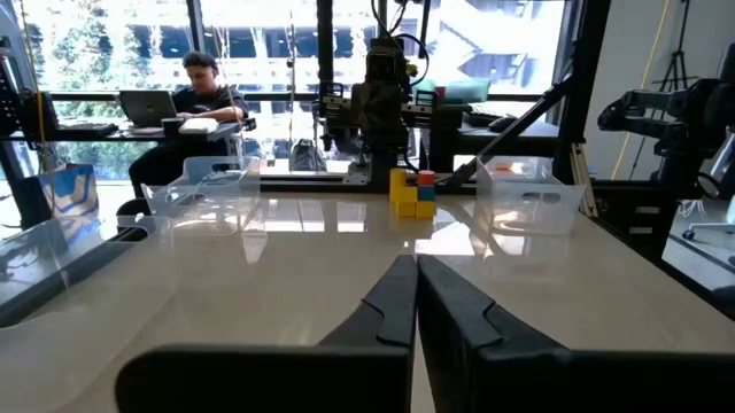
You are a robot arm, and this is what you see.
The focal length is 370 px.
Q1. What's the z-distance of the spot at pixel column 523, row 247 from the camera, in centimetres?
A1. 52.5

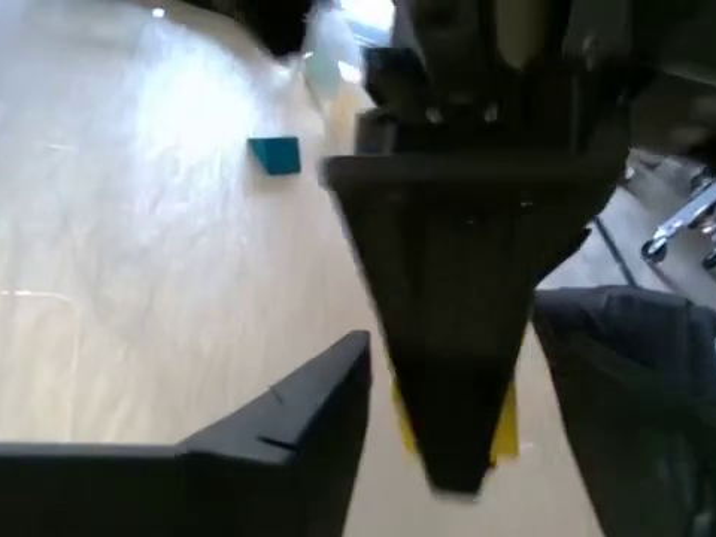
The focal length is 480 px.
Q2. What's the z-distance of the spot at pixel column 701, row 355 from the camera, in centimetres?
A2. 61.3

